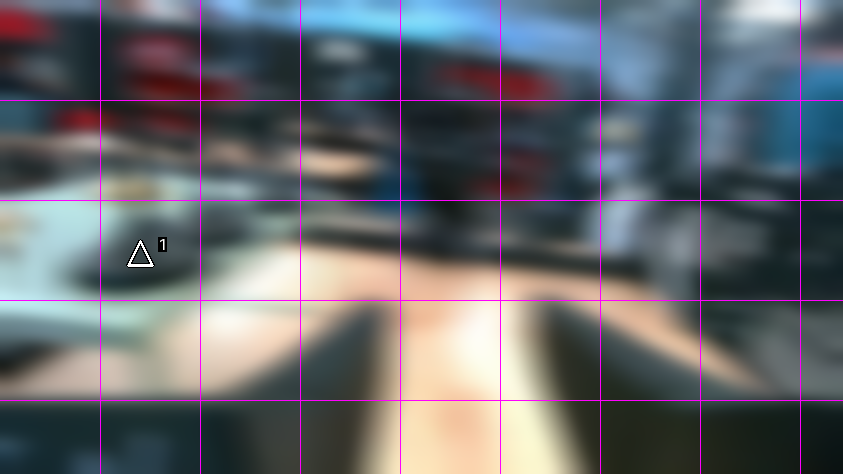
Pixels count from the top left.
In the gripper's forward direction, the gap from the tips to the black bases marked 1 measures 10.7 cm.
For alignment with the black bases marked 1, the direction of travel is left.
